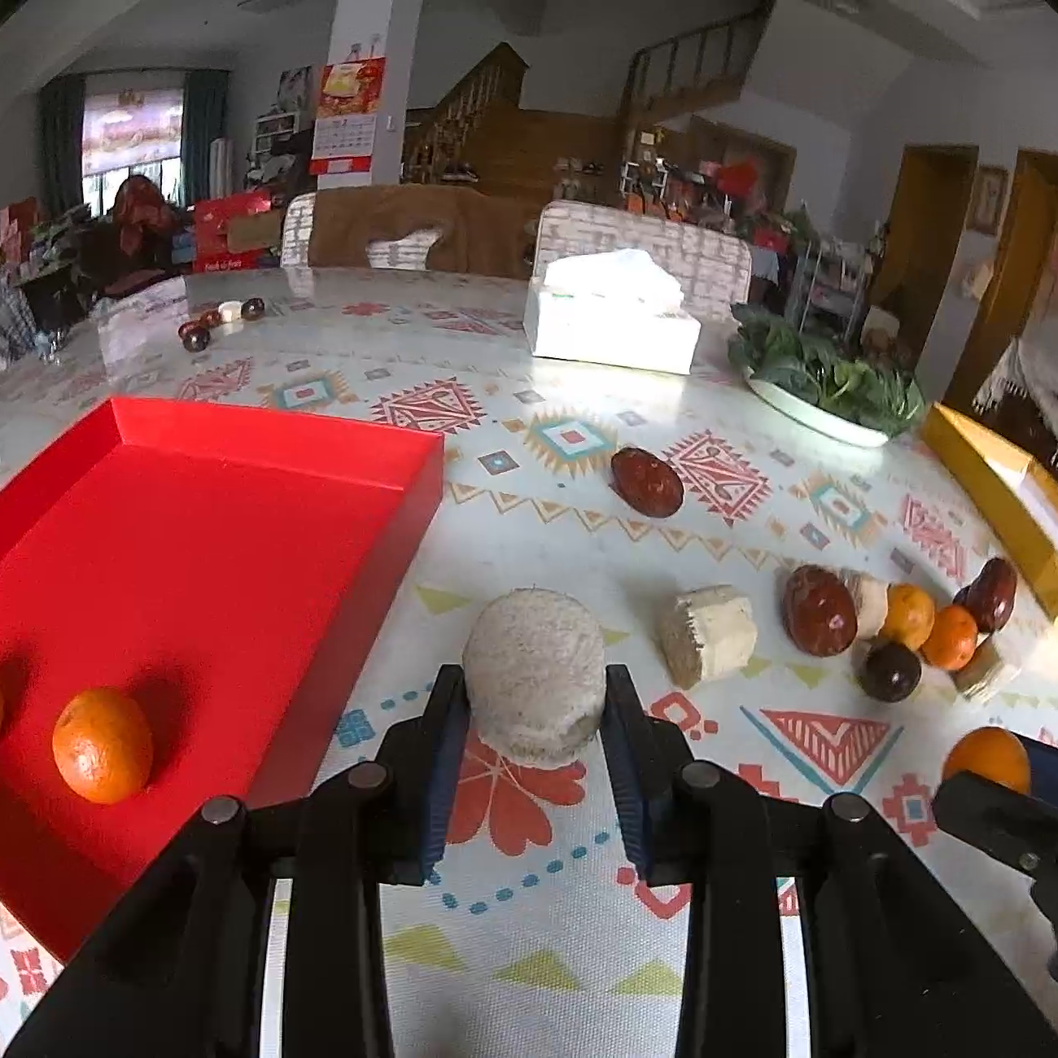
Input: In pixel coordinates where y counts downward from the top row, which of the lone date or the pale round sugarcane chunk has the larger y value?
Output: the pale round sugarcane chunk
Input: Stretching a string straight from the camera to each, which of the lone date or the pale round sugarcane chunk needs more string?
Output: the lone date
Input: Looking at a transparency of this image from the side where it reads correctly, is the red tray at (155, 570) to the right or left?
Output: left
Input: If the gripper is at the image centre, which way, left or right, must it move in the image to reach the red tray at (155, 570)?
Output: left
Input: Does reaching the pale round sugarcane chunk with the camera take a longer move than reaching the lone date?
Output: no
